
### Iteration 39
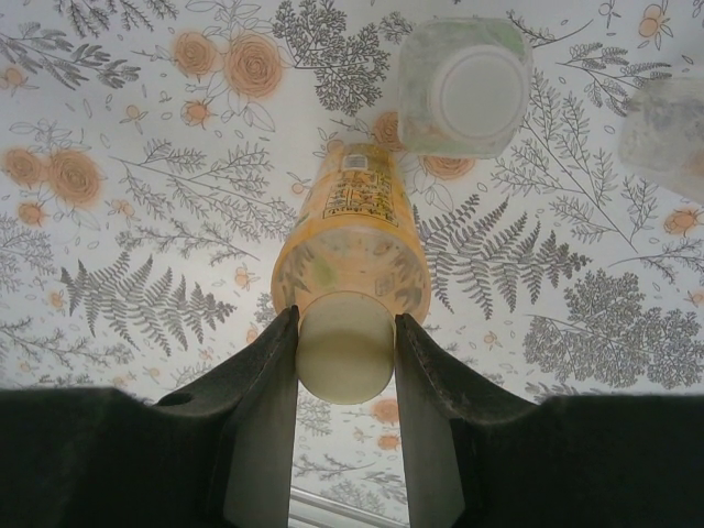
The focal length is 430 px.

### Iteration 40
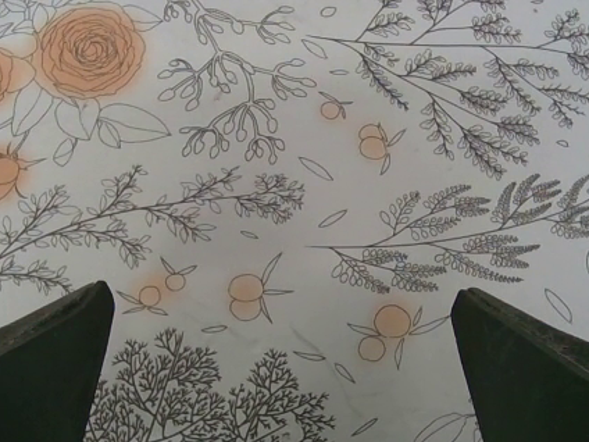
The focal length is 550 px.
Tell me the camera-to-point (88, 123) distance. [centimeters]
18.8 cm.
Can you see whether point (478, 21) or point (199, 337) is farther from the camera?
Point (478, 21).
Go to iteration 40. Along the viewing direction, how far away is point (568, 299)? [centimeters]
17.9 cm.
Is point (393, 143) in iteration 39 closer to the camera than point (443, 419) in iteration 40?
No.
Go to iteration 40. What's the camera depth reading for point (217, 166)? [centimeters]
18.6 cm.
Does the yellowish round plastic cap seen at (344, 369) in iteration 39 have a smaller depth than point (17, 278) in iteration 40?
Yes.
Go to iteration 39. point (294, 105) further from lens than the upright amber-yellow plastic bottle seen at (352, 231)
Yes.
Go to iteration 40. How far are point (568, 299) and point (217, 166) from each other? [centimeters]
12.5 cm.
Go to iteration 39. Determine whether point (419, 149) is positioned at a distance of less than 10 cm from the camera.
No.
